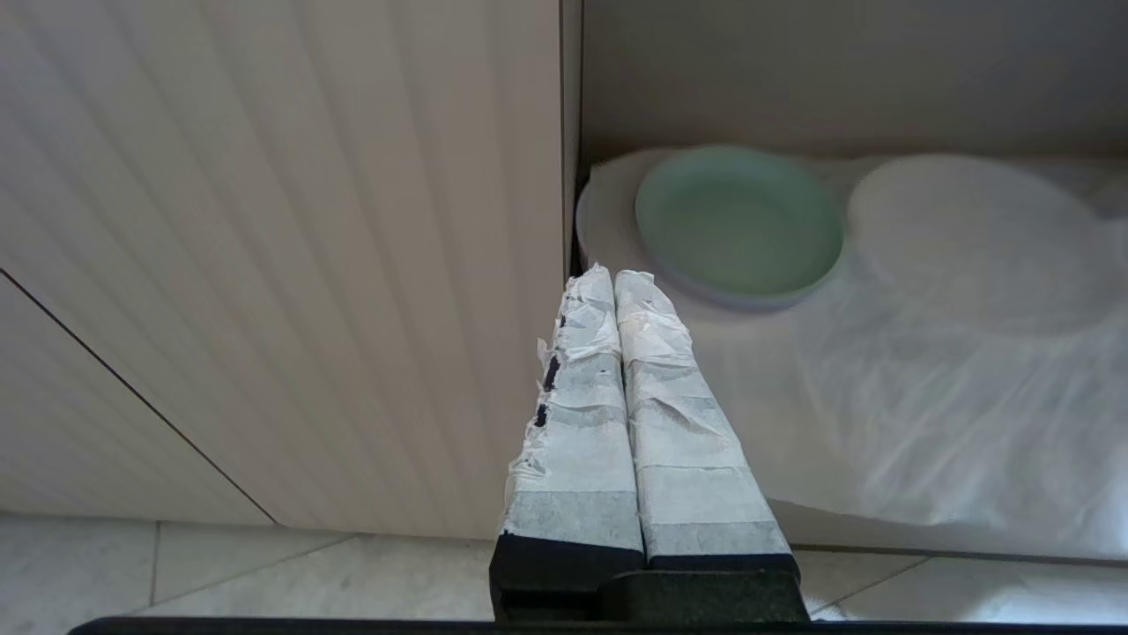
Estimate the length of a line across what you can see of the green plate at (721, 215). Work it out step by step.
Real size ≈ 19.1 cm
Endpoints: (644, 180), (833, 267)
Apparent size = √((833 - 644)² + (267 - 180)²) = 208 px
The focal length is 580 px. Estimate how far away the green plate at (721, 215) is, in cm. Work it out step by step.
Distance = focal length × real size / apparent size = 580 × 19.1 / 208 = 53.3 cm
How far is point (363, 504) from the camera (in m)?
0.69
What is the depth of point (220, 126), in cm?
30.2
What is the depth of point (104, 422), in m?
0.57
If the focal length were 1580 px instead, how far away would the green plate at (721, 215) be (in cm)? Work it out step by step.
Distance = focal length × real size / apparent size = 1580 × 19.1 / 208 = 145.1 cm
